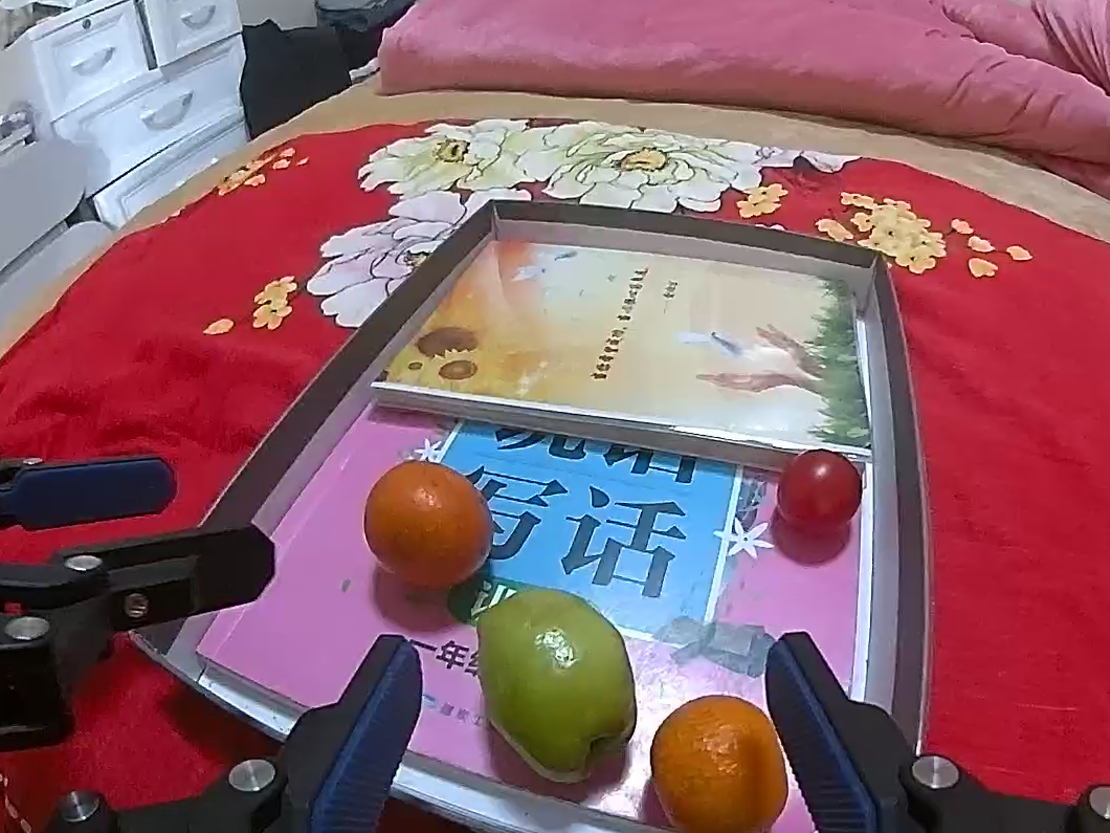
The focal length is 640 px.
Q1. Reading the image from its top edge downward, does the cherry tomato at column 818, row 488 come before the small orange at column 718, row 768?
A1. Yes

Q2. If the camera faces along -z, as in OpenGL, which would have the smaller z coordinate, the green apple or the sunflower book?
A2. The sunflower book

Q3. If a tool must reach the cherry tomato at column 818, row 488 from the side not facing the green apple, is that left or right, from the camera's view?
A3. Right

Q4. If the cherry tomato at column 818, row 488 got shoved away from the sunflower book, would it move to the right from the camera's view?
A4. Yes

